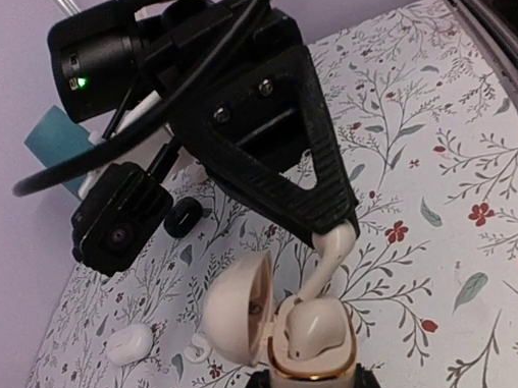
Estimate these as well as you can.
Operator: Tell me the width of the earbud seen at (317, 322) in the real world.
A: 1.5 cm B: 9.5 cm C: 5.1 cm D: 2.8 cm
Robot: A
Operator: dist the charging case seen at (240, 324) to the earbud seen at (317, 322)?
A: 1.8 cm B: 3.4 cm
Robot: A
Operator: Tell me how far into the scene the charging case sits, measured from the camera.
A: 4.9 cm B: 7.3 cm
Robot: B
